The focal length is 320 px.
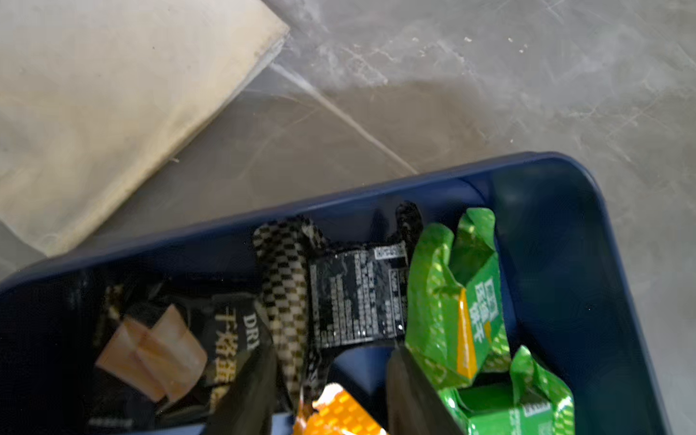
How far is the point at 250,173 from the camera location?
13.7cm

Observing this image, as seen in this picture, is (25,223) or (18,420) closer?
(18,420)

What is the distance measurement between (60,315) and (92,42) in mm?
95

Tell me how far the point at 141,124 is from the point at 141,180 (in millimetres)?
21

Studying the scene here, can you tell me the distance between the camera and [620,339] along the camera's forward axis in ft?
0.412

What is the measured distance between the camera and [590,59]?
203mm

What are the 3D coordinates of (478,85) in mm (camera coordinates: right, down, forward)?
(71, -68, 176)

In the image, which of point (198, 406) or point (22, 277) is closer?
point (22, 277)

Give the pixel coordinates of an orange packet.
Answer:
[341, 432]

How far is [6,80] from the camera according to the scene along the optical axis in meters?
0.103

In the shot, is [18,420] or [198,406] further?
[198,406]

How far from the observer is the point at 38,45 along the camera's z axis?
0.107 meters

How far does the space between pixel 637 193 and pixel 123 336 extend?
0.886 feet

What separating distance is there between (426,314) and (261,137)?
0.312 feet

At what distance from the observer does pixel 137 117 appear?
117mm

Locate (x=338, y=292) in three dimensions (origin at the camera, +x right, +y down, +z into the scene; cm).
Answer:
(-0.4, 2.6, 12.6)

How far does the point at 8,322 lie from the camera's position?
75 millimetres

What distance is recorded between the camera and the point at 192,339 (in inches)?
4.32
